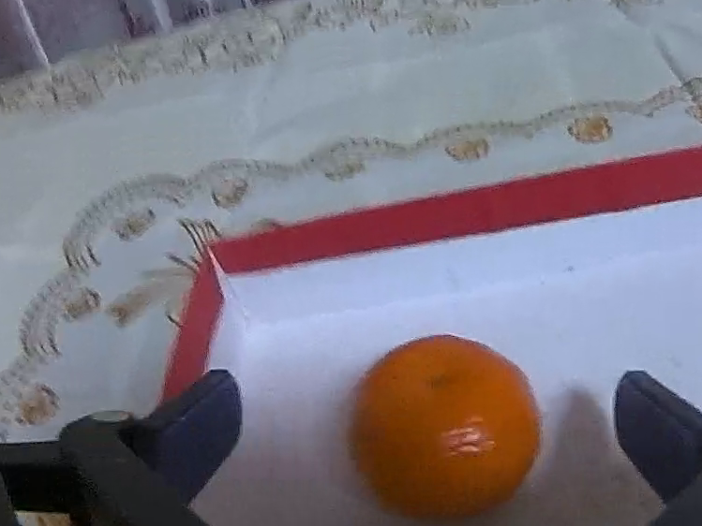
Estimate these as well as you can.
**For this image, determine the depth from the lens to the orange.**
about 14.7 cm

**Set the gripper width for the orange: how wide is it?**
about 4.3 cm

